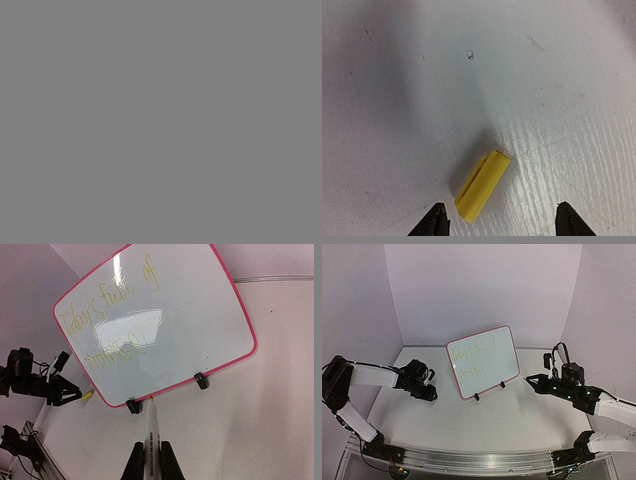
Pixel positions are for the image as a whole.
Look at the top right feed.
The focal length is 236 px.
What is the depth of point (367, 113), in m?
0.12
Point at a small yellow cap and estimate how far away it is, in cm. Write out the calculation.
Location: (482, 185)
Endpoints: (469, 178), (492, 192)
Apparent size = √((492 - 469)² + (192 - 178)²) = 27 px
True size ≈ 1.4 cm
Depth = focal length · true size / apparent size = 236 · 1.4 / 27 = 12.2 cm
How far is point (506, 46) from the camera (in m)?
0.13
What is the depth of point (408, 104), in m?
0.12
